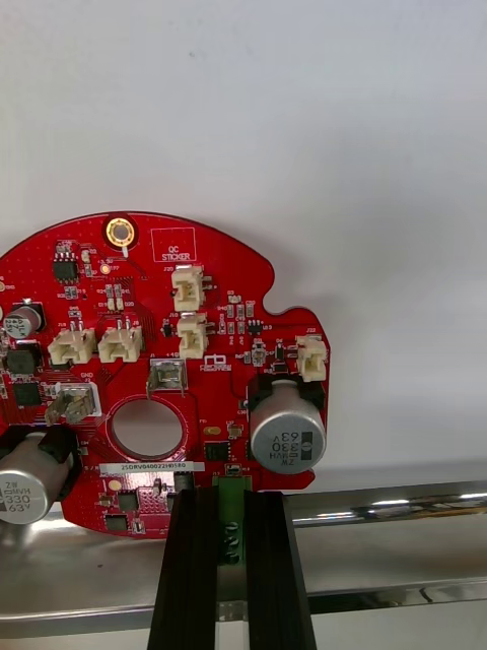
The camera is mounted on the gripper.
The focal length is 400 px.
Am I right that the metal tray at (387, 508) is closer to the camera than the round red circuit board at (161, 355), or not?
No
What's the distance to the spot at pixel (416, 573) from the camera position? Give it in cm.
About 12.9 centimeters
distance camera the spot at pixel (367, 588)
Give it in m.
About 0.125 meters
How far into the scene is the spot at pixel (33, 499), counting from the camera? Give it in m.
About 0.086 meters
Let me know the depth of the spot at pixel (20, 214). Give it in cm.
About 10.1 centimeters
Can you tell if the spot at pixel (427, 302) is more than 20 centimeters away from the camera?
No
